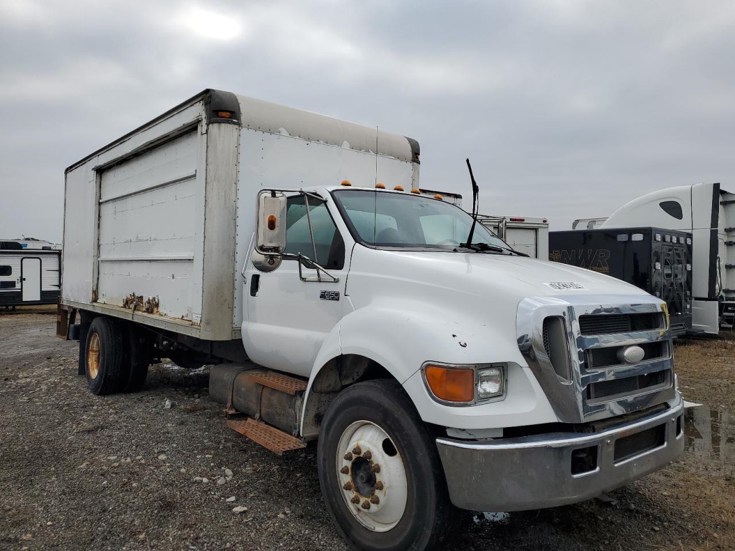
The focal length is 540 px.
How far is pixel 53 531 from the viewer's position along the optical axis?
3334mm

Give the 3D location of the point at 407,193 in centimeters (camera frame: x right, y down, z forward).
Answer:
(33, -68, 446)

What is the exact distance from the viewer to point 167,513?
11.7 ft

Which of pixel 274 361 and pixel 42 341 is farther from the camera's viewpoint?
pixel 42 341

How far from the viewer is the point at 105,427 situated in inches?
214

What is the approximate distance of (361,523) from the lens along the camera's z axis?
302 centimetres

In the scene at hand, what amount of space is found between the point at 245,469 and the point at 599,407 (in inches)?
114

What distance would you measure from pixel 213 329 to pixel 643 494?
3.53 m

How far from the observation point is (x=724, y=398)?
22.7ft

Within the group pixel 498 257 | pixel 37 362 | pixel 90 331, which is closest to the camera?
pixel 498 257

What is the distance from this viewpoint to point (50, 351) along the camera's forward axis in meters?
10.5

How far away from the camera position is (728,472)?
4418mm

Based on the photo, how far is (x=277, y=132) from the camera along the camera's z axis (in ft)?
15.9

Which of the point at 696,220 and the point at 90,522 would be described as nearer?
the point at 90,522

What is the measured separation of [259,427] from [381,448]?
1.53m

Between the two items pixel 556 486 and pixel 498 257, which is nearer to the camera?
pixel 556 486

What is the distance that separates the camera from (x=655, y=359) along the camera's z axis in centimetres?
305

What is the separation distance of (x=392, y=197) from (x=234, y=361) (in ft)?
7.16

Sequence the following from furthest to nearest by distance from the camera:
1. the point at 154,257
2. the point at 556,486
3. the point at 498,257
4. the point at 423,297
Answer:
the point at 154,257, the point at 498,257, the point at 423,297, the point at 556,486

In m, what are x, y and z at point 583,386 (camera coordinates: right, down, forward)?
(1.02, 0.53, 2.58)

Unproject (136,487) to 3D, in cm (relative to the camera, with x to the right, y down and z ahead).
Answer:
(-170, 156, 400)

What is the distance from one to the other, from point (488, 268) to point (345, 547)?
1.83m

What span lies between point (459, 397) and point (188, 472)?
270 cm
